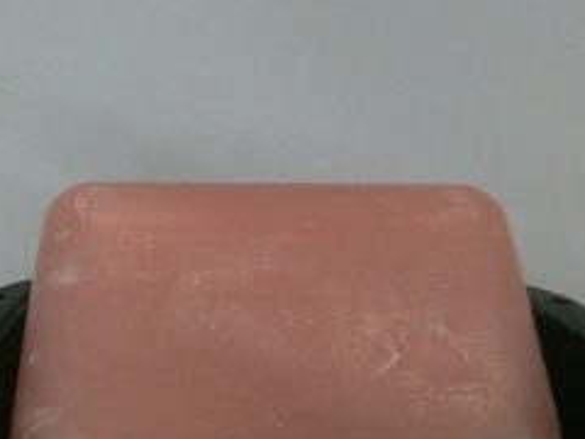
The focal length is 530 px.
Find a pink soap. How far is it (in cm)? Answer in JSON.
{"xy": [283, 374], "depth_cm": 6.8}
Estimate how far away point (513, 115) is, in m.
0.127
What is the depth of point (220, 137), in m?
0.125
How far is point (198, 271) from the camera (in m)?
0.073
